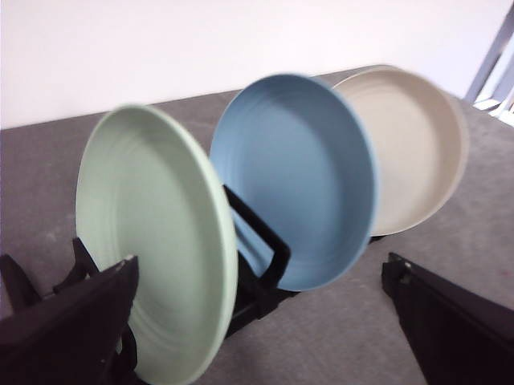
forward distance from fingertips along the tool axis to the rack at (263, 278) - 7.4 in
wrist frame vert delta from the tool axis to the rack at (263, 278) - 5.1 in down
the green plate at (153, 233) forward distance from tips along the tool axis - 5.7 in
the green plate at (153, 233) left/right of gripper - left
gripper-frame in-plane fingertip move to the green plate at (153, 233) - 3.4 in left, 2.3 in down
